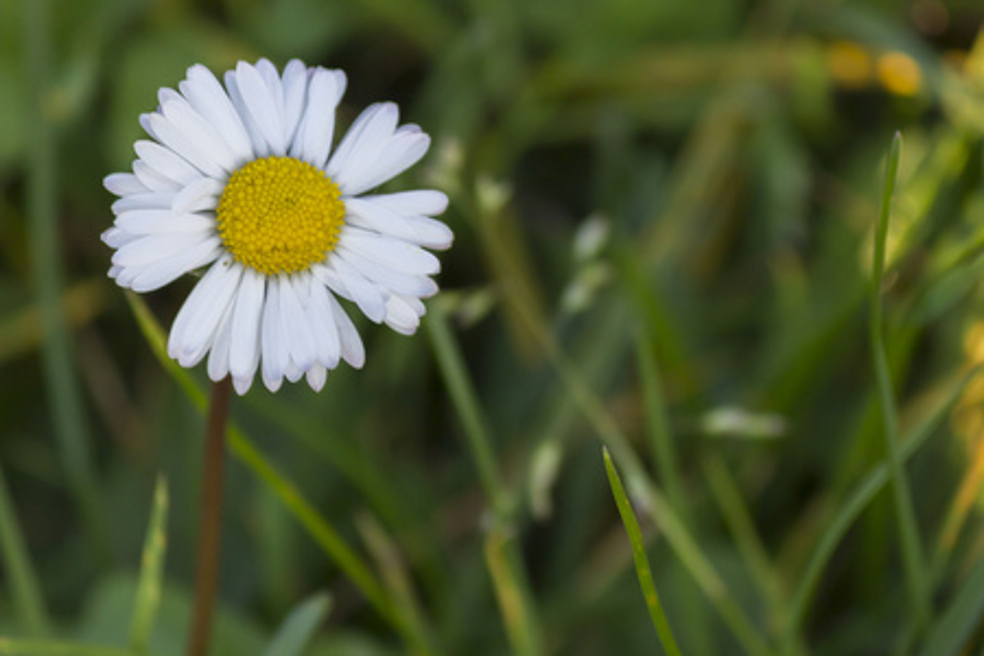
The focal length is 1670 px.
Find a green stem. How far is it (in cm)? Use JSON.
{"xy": [893, 414], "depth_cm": 12.4}
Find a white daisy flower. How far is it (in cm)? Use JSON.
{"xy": [274, 221], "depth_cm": 10.4}
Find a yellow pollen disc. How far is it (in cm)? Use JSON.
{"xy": [280, 215], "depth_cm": 10.3}
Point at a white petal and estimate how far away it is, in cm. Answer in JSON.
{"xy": [246, 329], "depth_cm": 10.2}
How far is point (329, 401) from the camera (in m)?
0.17
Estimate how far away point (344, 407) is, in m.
0.17
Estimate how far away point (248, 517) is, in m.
0.17
